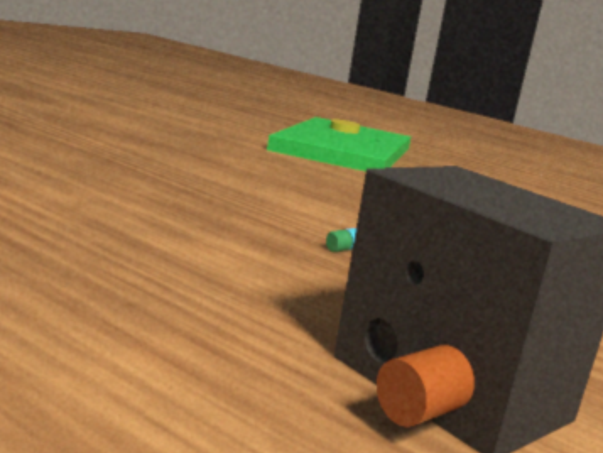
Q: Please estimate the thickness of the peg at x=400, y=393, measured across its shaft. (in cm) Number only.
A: 2.0
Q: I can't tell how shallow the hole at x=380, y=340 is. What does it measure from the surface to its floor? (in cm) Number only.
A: 0.6
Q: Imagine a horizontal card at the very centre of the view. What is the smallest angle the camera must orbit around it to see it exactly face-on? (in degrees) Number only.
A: 73
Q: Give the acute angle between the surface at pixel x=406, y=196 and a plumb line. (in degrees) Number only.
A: 1
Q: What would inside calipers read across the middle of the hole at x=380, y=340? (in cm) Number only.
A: 1.6
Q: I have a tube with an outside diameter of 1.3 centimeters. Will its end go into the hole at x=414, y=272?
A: no
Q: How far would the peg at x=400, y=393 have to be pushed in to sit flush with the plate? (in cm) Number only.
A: 2.2
